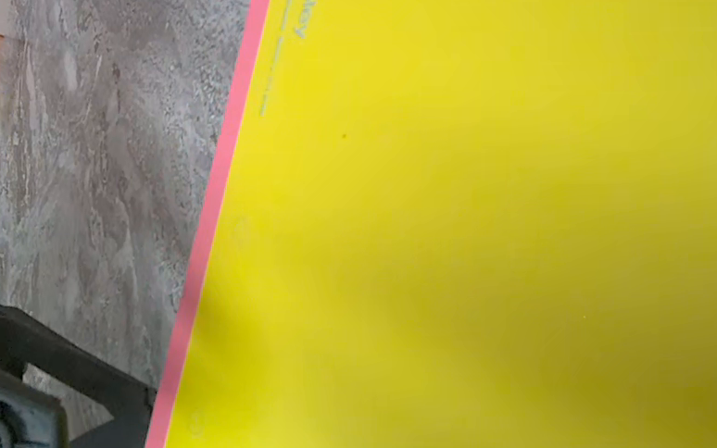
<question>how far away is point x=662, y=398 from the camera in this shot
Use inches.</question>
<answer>approx. 3.6in</answer>
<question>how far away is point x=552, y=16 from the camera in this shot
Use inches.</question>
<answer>approx. 4.2in</answer>
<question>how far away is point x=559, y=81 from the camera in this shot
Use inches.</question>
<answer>approx. 4.1in</answer>
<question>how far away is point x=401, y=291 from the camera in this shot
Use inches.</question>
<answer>approx. 4.7in</answer>
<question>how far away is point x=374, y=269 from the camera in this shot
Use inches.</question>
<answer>approx. 4.9in</answer>
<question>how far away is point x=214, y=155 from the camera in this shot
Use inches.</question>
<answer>approx. 7.0in</answer>
